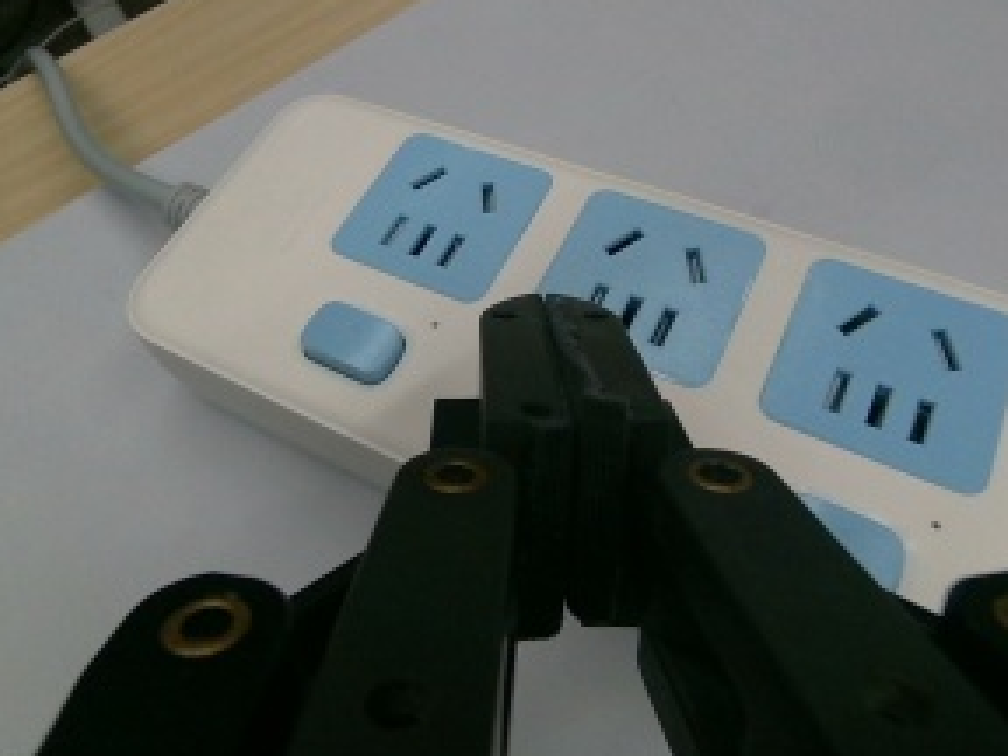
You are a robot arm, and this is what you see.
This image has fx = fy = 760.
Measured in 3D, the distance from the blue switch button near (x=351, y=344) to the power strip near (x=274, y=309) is two centimetres.
